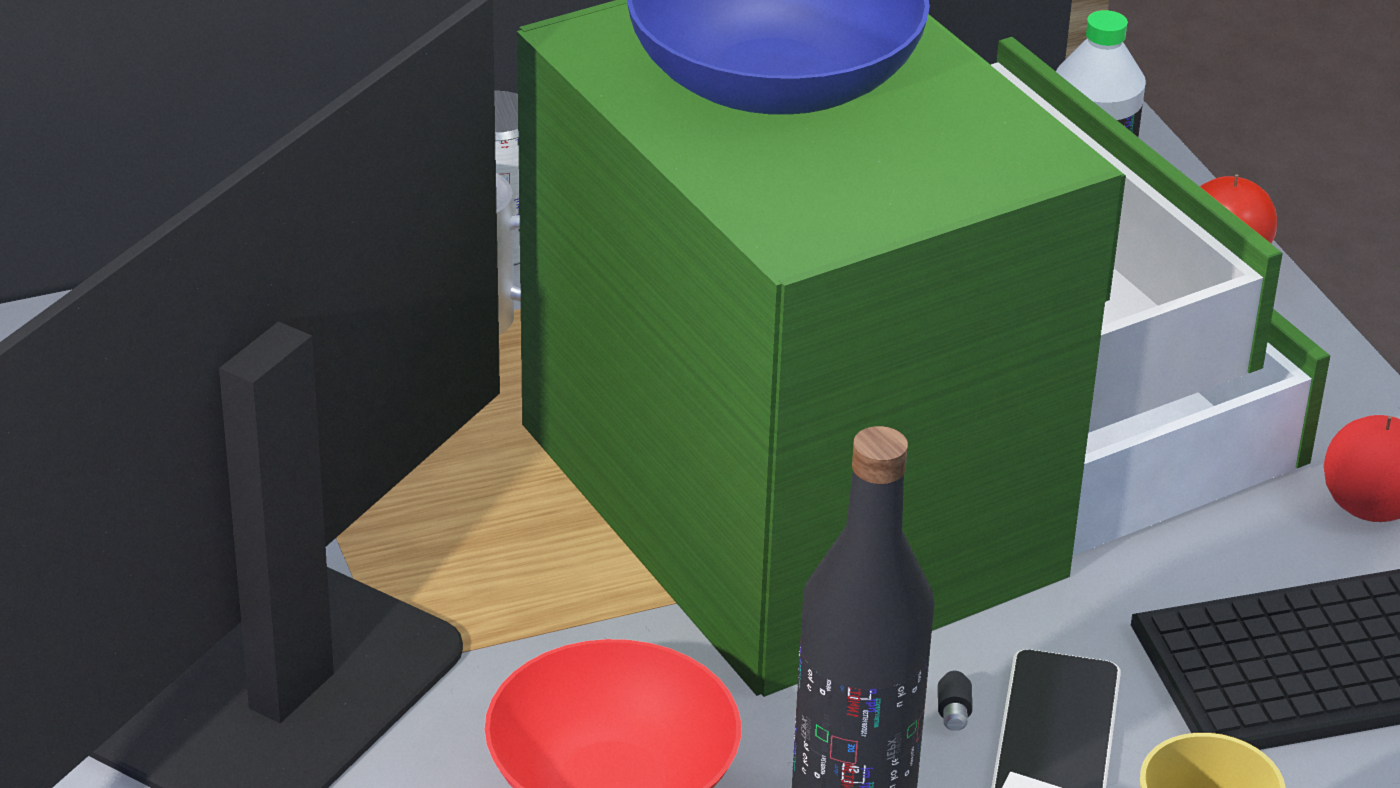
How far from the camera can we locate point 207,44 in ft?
7.862

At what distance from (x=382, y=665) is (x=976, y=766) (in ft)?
1.263

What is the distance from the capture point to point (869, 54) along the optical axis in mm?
1986

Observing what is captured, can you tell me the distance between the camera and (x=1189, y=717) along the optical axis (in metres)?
1.982

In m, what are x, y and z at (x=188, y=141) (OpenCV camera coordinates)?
(-0.401, -0.198, 2.441)

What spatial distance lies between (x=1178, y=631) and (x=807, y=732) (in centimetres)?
32.6

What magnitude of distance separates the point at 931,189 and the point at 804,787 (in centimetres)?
36.8

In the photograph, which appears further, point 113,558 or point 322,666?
point 322,666

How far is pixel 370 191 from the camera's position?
1.879 m

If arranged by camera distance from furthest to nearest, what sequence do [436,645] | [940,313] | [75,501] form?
[436,645]
[940,313]
[75,501]

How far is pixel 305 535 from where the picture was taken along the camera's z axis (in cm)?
190.2

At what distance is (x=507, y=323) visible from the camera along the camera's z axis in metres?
2.303

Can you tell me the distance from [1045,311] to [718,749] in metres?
0.339

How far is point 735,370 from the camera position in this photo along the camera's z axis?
188.5cm

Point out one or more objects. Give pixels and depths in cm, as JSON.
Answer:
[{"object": "bottle", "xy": [865, 638], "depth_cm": 176.9}]

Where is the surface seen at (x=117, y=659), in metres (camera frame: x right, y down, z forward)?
(-0.340, 0.155, 1.819)

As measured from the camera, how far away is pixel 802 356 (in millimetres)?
1843

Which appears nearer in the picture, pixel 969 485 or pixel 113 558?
pixel 113 558
